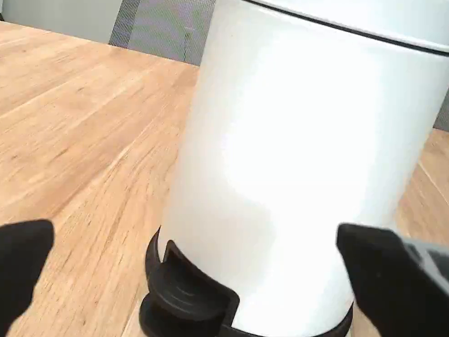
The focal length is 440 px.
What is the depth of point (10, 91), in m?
0.65
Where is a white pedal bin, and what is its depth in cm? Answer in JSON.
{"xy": [305, 148], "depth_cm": 25.0}
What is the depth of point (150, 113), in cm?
69.6
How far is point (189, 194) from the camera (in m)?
0.31
